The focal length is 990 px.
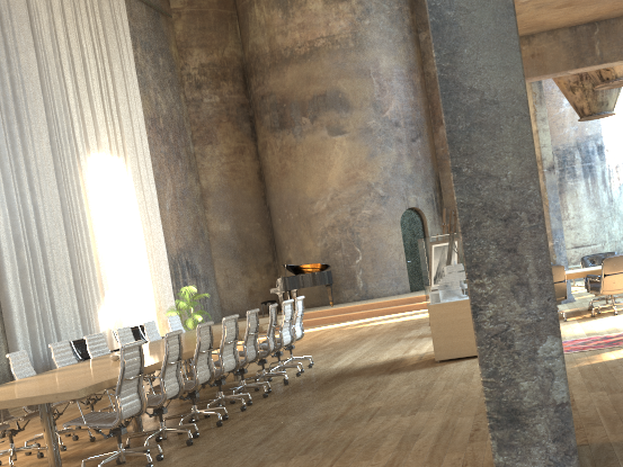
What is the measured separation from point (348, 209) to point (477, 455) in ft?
67.3

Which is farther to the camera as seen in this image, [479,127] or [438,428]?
[438,428]

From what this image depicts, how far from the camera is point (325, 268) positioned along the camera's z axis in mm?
26090

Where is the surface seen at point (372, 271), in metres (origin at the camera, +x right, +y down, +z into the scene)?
(1.64, 1.04, 26.70)

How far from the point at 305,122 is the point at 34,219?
10.9 meters

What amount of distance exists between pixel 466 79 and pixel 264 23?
75.8ft

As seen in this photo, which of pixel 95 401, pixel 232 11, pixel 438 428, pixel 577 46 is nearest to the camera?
pixel 438 428

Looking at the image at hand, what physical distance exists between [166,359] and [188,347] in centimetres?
193

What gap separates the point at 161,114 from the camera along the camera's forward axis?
25.8m

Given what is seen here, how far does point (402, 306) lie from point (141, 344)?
53.6 feet

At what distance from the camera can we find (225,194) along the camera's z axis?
2813 centimetres

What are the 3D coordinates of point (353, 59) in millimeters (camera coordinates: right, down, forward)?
(1114, -4591, 26933)

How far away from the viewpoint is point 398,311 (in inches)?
945

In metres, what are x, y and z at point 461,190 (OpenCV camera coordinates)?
(0.79, -0.22, 5.25)

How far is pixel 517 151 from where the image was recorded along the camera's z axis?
5194 millimetres

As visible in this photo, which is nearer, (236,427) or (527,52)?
(236,427)

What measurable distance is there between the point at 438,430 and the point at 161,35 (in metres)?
21.1

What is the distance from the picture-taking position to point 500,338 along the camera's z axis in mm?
5207

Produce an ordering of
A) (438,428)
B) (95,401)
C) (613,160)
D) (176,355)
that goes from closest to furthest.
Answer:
1. (438,428)
2. (176,355)
3. (95,401)
4. (613,160)

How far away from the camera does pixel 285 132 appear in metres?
27.5

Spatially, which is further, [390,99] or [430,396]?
[390,99]

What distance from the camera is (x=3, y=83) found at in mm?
17559

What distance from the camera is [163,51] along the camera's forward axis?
26.9 metres
